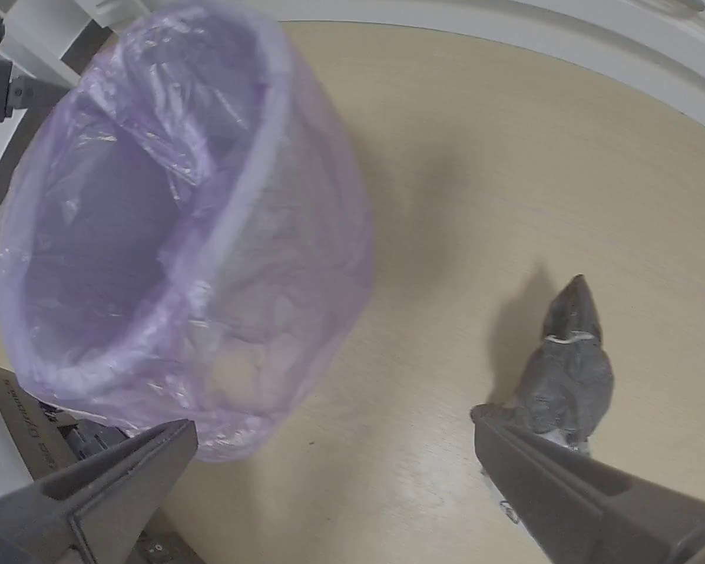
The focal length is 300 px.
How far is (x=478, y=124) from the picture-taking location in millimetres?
336

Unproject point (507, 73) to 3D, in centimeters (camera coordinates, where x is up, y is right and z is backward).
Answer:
(27.7, 21.5, -34.0)

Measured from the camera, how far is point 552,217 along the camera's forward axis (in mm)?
296

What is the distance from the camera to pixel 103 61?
6.32 inches

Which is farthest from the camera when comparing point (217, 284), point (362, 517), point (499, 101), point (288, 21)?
point (288, 21)

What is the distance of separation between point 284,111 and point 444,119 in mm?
321

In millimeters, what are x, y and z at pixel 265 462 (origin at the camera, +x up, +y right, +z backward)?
(-203, -94, -304)

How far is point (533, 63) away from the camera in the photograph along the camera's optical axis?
33.5 cm

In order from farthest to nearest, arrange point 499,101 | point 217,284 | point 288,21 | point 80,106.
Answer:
1. point 288,21
2. point 499,101
3. point 80,106
4. point 217,284

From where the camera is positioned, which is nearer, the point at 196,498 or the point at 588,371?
the point at 588,371

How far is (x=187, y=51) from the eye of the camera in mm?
156

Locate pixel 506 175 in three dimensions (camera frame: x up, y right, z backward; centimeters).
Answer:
(11.8, 17.5, -31.6)

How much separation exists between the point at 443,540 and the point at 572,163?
1.412 ft

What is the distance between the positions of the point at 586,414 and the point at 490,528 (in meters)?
0.175

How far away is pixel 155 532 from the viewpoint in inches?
12.18

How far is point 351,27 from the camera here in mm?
414

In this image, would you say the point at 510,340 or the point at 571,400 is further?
the point at 510,340

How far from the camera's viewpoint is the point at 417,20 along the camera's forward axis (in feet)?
1.212

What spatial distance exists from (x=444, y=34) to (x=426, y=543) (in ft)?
2.129

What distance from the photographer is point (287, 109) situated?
96 millimetres

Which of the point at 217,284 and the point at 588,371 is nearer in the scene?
the point at 217,284

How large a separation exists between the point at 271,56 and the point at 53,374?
15.4cm

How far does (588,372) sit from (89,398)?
0.284 m
